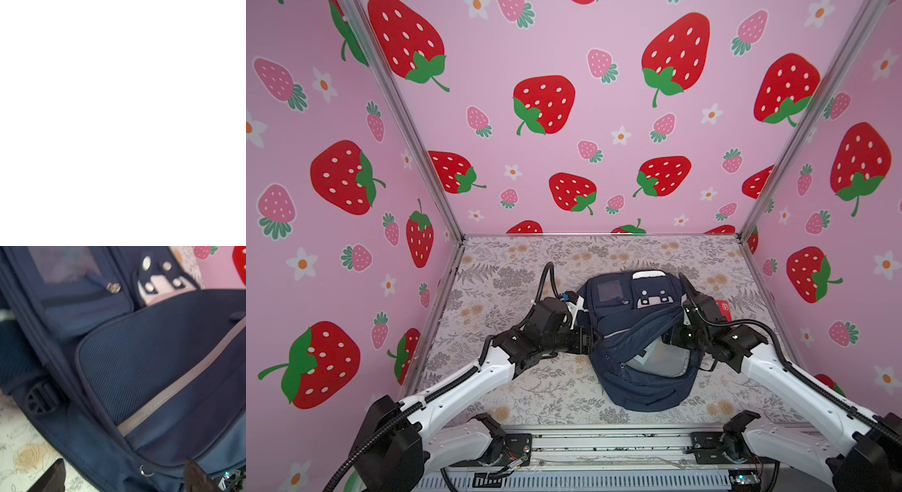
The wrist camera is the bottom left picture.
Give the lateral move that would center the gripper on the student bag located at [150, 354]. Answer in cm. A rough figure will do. 3 cm right.
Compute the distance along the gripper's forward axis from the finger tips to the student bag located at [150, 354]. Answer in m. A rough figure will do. Approx. 0.10 m.
